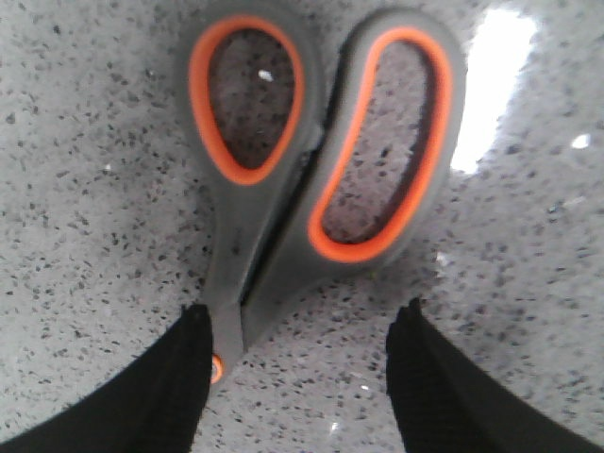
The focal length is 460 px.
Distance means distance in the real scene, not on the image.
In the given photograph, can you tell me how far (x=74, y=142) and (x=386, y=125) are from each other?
0.094 meters

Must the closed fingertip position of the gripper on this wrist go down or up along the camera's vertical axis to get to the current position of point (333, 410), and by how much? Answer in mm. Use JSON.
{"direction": "down", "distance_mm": 35}

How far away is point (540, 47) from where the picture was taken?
12.2 centimetres

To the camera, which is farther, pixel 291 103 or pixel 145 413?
pixel 291 103

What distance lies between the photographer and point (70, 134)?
142mm

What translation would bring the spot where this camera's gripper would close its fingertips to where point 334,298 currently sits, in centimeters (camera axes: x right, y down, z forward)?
(1.1, -0.4, 3.2)

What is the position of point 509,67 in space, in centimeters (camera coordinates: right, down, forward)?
(5.5, -3.7, 12.4)

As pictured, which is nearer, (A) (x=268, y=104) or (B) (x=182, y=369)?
(B) (x=182, y=369)

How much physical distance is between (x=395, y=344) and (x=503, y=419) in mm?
40

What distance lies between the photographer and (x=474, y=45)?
0.124 meters

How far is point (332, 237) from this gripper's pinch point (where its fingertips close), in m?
0.037

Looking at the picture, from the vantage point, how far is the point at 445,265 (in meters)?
0.140

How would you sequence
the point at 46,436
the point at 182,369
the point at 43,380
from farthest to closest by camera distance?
1. the point at 43,380
2. the point at 182,369
3. the point at 46,436

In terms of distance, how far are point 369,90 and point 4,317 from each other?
14.4cm

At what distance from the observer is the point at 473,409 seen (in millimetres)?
73

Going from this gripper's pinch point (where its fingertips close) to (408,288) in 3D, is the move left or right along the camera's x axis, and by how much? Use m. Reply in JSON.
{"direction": "right", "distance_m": 0.033}

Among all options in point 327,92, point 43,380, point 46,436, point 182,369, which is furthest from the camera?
point 43,380

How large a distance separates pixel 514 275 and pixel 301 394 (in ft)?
0.259

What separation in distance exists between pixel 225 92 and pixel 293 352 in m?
0.085

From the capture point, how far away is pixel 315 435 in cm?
16.1

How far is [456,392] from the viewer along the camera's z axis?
0.254 feet

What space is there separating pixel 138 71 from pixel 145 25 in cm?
1.3

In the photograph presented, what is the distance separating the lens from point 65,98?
13.9 centimetres

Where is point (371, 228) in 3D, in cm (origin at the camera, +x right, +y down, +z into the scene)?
(2.1, 0.6, 14.0)

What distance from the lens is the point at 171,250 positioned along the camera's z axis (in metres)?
0.149

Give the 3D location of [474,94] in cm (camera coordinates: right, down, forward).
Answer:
(4.6, -3.1, 12.7)

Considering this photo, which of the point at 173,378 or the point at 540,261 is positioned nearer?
the point at 173,378
